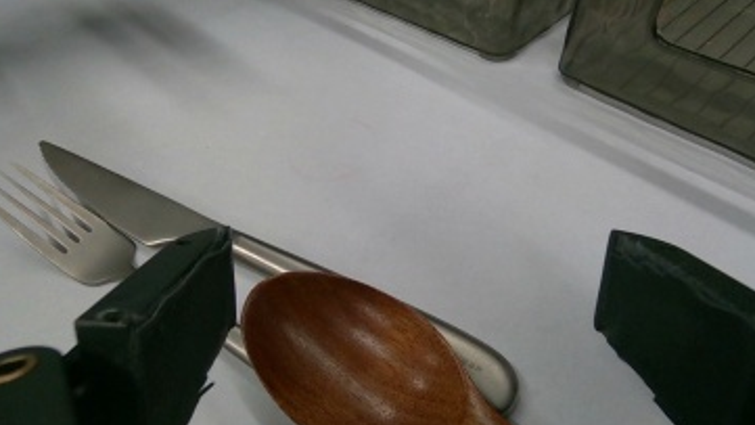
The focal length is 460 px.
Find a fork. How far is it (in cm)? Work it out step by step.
Position in the image: (82, 243)
Endpoints: (38, 250), (74, 201)
Size in pixels = √((74 - 38)² + (250 - 201)²) = 61 px
Actual size ≈ 2.4 cm
Depth = focal length × actual size / size in pixels = 460 × 2.4 / 61 = 18.1 cm
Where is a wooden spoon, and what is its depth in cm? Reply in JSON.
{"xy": [356, 365], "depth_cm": 11.9}
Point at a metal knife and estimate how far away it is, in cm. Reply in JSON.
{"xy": [147, 216], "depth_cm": 17.9}
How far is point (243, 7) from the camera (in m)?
0.297
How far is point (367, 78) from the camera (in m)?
0.229
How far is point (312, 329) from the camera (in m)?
0.123
